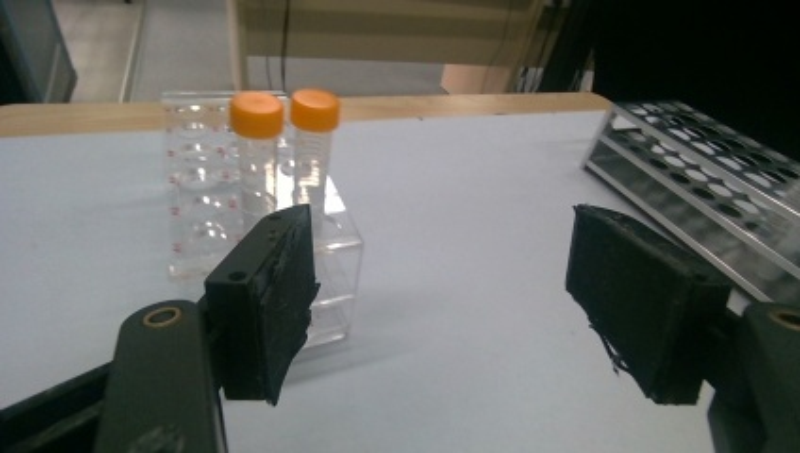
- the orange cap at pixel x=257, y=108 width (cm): 2
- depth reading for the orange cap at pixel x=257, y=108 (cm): 16
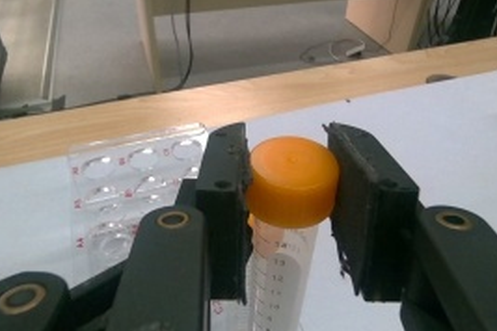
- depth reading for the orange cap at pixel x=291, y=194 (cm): 9
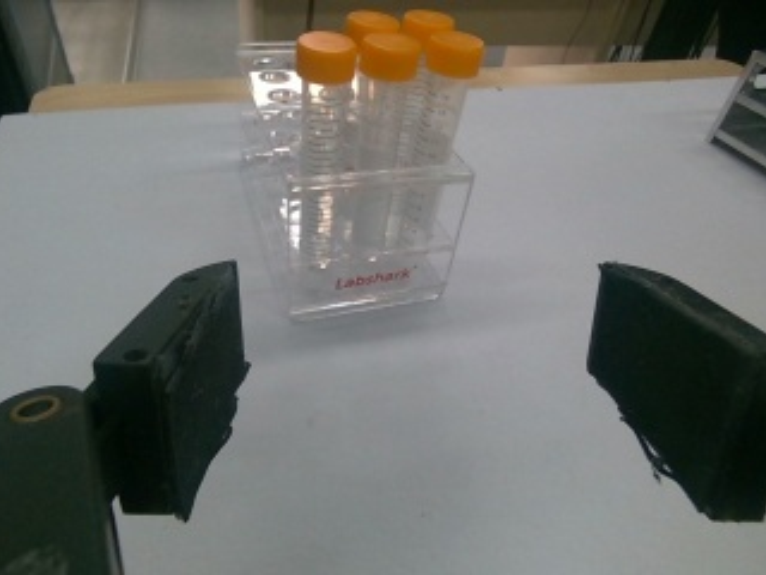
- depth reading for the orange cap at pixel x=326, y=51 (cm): 17
